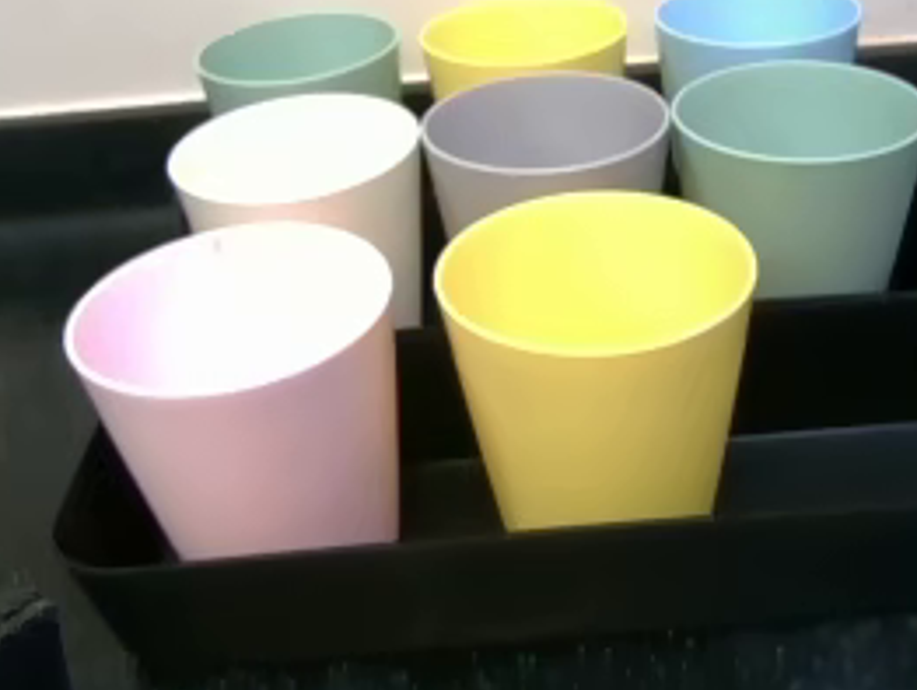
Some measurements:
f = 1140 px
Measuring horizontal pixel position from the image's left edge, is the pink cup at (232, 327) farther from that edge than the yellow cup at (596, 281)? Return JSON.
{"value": "no"}
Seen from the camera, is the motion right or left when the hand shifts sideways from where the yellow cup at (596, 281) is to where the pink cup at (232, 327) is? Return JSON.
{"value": "left"}
